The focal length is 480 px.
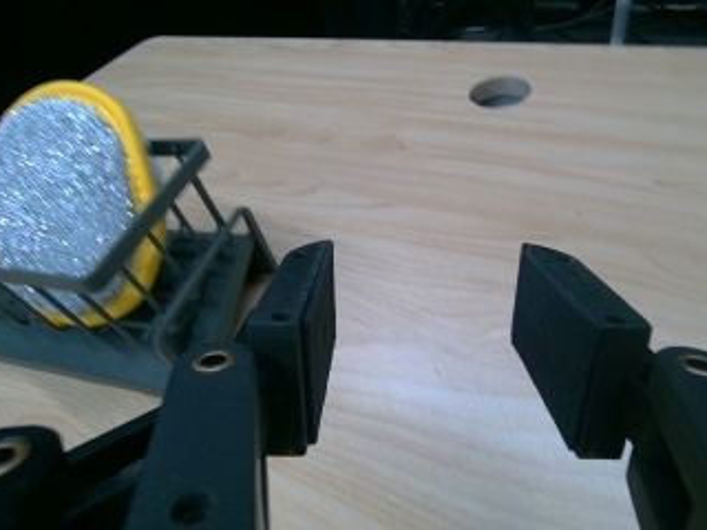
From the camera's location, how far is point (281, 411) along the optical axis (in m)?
0.078

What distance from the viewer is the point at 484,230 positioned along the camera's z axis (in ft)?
0.946

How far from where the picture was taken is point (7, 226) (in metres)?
0.251

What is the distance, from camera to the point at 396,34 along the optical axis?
166.6 centimetres

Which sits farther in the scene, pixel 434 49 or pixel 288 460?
pixel 434 49

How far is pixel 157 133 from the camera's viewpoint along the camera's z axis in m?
0.488

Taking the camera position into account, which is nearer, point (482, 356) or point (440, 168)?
point (482, 356)

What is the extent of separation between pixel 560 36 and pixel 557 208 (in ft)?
5.329

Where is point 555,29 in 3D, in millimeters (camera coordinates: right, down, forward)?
(708, -824, 1627)

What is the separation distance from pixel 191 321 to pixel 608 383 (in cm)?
22.4

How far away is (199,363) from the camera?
7.3cm

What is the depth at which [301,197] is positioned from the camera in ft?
1.167

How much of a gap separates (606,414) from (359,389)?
172mm

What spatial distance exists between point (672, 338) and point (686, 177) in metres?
0.119

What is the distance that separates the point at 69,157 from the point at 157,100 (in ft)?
1.146

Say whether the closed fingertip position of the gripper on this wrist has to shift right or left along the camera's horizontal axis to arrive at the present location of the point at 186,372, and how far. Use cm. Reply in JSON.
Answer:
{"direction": "left", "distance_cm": 4.0}

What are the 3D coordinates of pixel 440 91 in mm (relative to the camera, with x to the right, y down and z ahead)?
(76, -149, 407)

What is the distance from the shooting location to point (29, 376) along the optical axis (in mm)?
304

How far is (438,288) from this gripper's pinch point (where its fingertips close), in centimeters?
16.0

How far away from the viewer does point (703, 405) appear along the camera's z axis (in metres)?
0.058

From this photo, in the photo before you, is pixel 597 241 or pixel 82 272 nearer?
pixel 82 272

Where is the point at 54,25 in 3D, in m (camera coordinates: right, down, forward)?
(-0.440, -0.354, 0.734)

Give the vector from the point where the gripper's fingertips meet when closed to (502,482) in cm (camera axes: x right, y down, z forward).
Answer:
(4.5, 8.2, 8.3)

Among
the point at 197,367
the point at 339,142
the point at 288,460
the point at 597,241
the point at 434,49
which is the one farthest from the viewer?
the point at 434,49

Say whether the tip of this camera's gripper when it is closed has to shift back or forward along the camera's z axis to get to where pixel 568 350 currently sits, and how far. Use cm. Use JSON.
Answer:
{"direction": "back", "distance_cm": 3.1}

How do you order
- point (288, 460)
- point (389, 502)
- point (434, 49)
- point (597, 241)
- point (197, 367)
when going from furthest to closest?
point (434, 49)
point (597, 241)
point (288, 460)
point (389, 502)
point (197, 367)

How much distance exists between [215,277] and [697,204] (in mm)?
275
